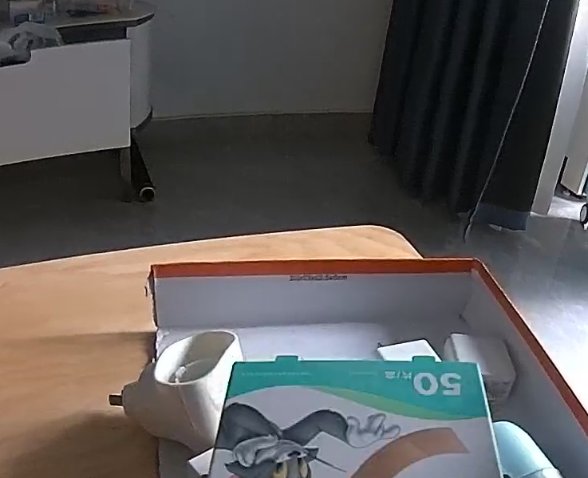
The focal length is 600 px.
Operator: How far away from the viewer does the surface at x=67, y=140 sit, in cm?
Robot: 114.2 cm
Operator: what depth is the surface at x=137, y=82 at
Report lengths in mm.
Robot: 1208 mm
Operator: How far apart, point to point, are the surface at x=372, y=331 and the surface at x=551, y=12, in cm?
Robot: 102.9 cm
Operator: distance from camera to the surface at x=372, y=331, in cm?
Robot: 40.2 cm
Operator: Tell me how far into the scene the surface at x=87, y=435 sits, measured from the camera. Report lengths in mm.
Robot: 307 mm
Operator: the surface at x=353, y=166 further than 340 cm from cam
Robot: No
